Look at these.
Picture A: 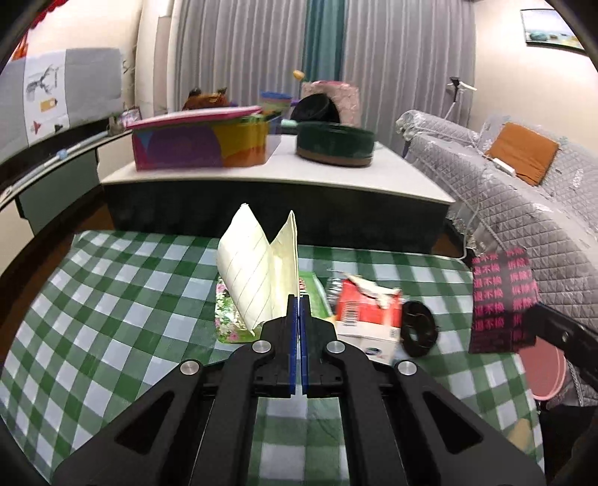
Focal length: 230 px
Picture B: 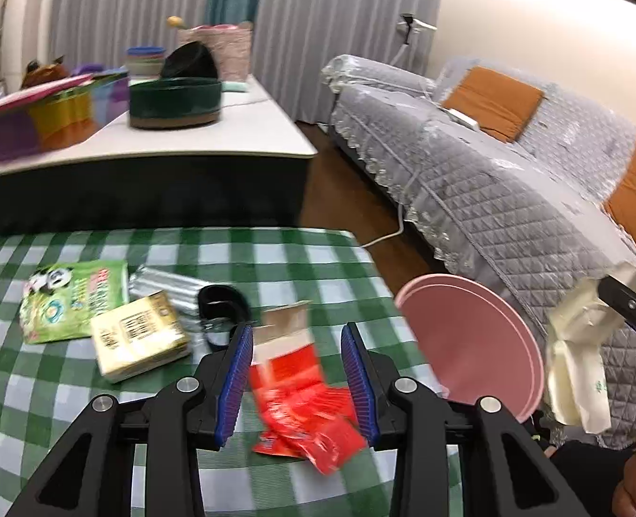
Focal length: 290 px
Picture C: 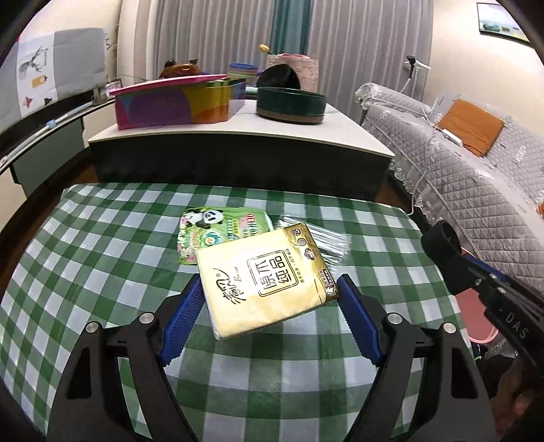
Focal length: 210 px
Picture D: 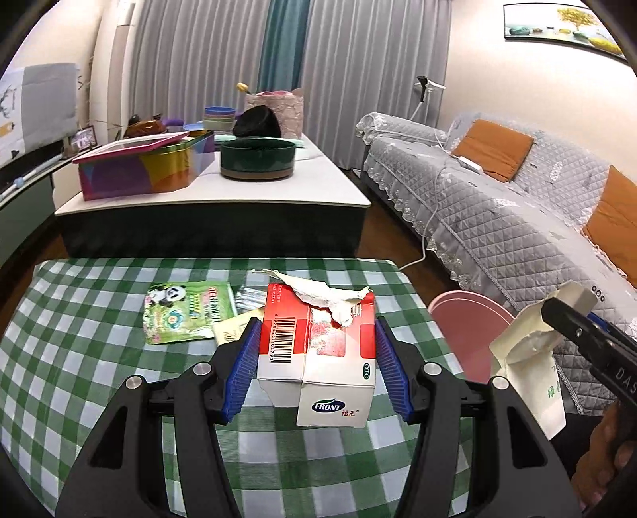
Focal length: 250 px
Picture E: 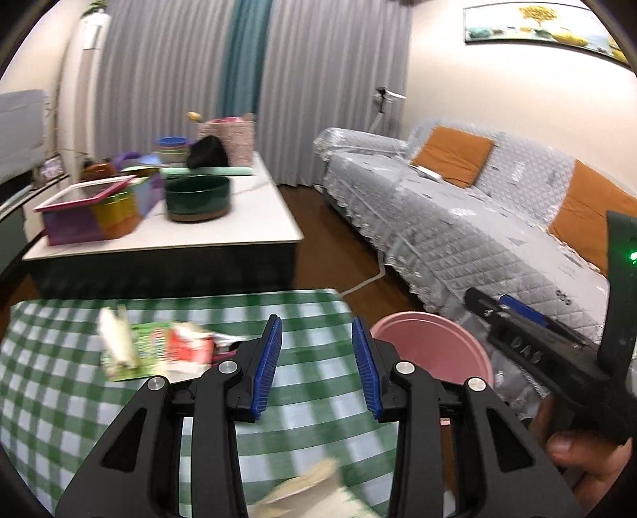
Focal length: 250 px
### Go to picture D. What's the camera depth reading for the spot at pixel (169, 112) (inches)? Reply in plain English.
The depth is 60.3 in.

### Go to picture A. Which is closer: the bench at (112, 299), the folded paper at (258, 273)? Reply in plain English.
The closer one is the folded paper.

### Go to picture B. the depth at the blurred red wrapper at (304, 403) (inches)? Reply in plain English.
It's 7.4 in away.

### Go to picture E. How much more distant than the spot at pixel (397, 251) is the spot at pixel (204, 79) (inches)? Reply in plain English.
Looks like 18.9 in.

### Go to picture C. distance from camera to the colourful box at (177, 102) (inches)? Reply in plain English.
Somewhere near 11.1 in.

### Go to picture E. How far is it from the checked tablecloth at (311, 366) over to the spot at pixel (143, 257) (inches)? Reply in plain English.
They're about 11.7 in apart.

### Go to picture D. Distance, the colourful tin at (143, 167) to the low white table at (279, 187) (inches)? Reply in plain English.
Roughly 9.0 in.

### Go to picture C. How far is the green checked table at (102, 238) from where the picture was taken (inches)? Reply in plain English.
9.0 in from the camera.

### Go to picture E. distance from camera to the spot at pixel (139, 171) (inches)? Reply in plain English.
17.6 in from the camera.

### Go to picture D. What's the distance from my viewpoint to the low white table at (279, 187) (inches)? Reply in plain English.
The low white table at (279, 187) sits about 14.8 in away.

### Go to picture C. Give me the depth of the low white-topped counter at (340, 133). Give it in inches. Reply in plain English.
It's 13.8 in away.

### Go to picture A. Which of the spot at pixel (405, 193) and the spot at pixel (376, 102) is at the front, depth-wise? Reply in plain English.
The spot at pixel (405, 193) is nearer the lens.

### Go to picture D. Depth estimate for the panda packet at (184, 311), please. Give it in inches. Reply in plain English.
The camera is 10.2 in from the panda packet at (184, 311).

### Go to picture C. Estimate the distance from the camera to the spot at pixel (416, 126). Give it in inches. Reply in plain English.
Somewhere near 33.0 in.

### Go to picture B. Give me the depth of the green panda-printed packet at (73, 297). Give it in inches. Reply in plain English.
About 7.8 in from the camera.

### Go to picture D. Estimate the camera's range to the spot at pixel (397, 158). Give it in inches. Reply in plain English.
Somewhere near 47.7 in.

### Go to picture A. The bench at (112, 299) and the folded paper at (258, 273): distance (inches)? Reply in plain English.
~9.0 in

